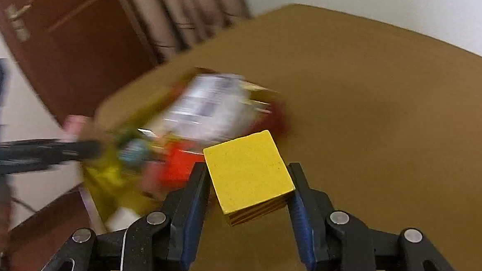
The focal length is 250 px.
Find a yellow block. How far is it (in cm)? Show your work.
Pixel: (248, 175)
Edge pixels: (214, 190), (284, 163)
Size in the image = √((284 - 214)² + (190 - 163)²) = 75 px
Actual size ≈ 3.1 cm
Depth = focal length × actual size / size in the image = 250 × 3.1 / 75 = 10.3 cm
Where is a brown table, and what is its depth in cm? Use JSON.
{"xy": [434, 155], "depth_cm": 19.4}
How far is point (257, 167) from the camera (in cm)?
10.2
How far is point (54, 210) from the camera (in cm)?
114.2
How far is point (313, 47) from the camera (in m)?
0.417
